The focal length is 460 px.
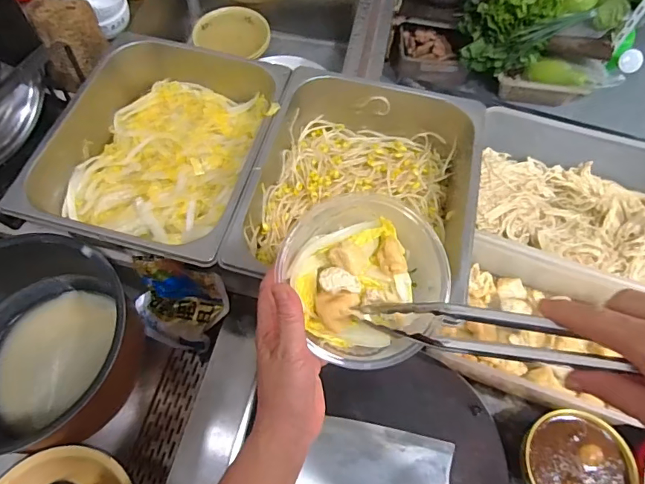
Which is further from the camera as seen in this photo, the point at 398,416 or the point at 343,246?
the point at 398,416

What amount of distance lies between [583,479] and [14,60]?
81.3 centimetres

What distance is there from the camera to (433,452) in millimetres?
486

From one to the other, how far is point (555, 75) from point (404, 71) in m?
0.563

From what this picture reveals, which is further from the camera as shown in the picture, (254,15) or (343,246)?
(254,15)

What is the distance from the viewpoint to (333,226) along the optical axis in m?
0.433

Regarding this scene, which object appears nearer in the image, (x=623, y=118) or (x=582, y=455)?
(x=582, y=455)

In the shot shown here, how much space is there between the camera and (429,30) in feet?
6.111

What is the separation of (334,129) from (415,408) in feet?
1.327

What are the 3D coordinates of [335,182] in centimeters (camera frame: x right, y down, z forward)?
(1.6, -8.1, 62.2)

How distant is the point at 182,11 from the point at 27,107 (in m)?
0.514

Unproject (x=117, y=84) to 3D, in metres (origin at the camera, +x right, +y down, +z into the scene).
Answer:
(-0.295, -0.226, 0.642)

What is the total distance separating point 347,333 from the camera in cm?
39.6

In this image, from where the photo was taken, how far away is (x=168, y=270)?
552mm

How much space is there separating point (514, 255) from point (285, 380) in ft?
1.289

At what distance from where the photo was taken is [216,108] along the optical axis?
2.219 feet

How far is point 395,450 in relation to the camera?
1.583ft

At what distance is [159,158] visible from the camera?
638mm

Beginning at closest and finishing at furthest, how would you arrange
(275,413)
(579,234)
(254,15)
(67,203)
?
1. (275,413)
2. (67,203)
3. (579,234)
4. (254,15)

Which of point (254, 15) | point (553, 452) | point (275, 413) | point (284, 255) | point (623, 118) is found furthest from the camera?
point (623, 118)

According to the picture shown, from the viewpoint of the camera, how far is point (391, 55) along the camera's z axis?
194.0cm

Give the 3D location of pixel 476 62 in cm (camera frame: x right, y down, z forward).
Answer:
(56.1, -65.8, 170.8)

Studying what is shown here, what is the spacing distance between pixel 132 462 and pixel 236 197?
0.340m
